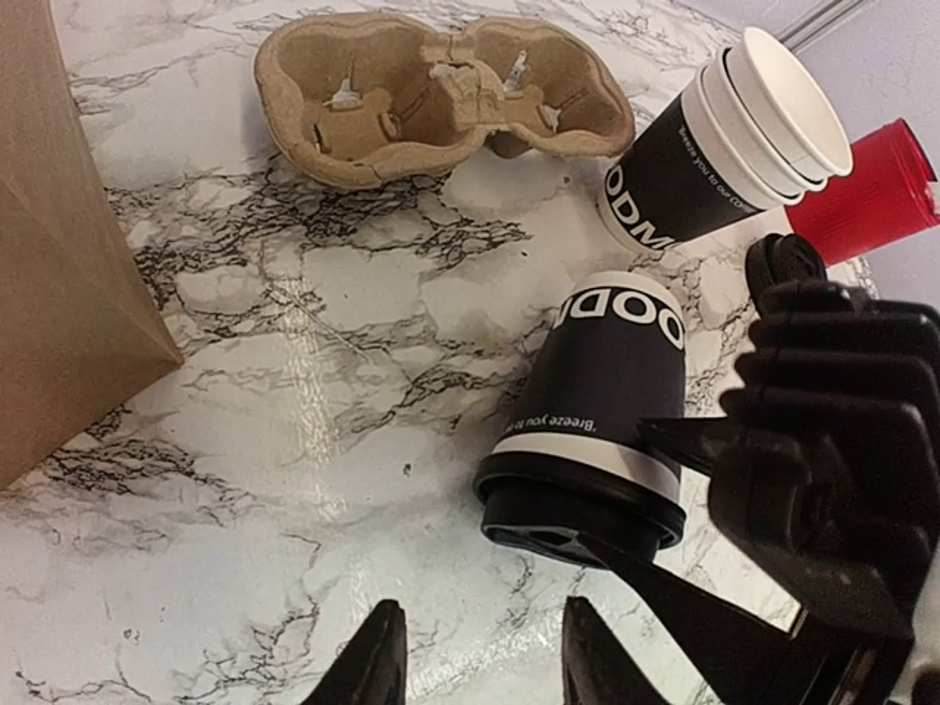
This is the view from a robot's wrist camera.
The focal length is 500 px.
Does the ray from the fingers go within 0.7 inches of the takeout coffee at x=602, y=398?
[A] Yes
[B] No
B
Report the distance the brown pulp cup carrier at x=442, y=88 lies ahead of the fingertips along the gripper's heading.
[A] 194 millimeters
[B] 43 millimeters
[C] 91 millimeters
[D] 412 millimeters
A
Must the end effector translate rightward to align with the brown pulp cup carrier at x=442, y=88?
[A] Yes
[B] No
B
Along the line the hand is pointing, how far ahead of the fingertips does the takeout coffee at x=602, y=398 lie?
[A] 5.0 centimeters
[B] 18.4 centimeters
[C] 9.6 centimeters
C
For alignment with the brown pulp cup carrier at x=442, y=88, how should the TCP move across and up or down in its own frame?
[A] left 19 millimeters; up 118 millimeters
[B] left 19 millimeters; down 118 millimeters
A
